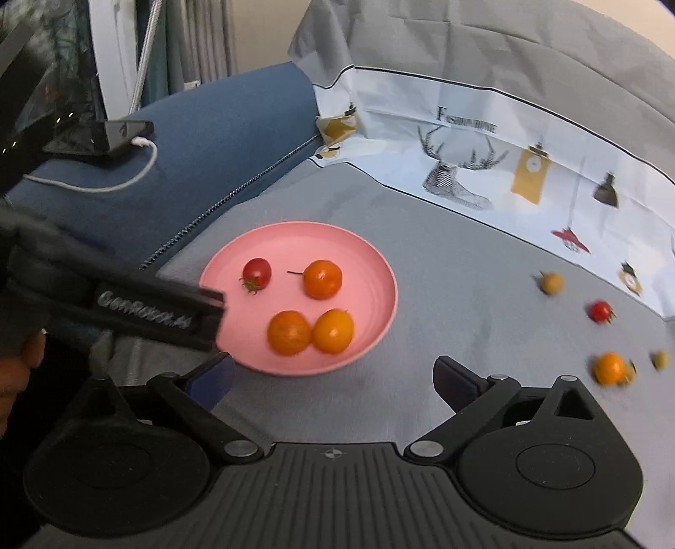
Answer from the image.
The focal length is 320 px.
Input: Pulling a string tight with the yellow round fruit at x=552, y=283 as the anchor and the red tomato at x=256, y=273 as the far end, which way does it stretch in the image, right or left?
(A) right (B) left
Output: B
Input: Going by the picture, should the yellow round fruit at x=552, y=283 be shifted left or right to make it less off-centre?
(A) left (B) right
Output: A
